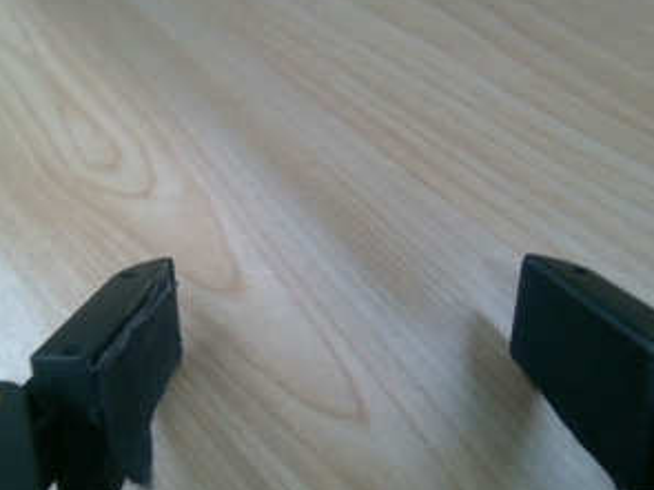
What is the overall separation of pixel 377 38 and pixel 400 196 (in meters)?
0.062

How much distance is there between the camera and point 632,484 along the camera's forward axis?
0.065 m

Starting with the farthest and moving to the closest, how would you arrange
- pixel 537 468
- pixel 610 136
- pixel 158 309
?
pixel 610 136
pixel 537 468
pixel 158 309

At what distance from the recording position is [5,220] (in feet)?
0.385

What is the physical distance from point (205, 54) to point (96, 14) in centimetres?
4.4

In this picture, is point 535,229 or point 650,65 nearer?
point 535,229

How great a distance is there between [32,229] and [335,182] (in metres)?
0.077

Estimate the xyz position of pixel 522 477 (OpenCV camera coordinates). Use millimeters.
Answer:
(38, 46, 95)

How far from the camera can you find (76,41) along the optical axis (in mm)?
152

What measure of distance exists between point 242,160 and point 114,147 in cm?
3.6

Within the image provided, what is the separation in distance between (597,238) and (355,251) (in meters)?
0.061

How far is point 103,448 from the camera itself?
0.060m

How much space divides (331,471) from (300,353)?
0.079 ft

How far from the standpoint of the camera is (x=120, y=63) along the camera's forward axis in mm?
147

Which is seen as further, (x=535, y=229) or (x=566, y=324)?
(x=535, y=229)

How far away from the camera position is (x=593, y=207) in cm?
12.7

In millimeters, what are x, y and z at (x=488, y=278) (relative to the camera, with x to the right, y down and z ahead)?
(38, 8, 115)

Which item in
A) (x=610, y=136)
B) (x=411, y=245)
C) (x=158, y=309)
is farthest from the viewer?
(x=610, y=136)

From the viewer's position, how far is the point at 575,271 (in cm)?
8.2

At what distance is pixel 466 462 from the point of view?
3.73 inches

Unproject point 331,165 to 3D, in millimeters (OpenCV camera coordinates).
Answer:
(1, -21, 130)

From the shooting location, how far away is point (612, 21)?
166 mm

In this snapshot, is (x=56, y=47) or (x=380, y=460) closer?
(x=380, y=460)
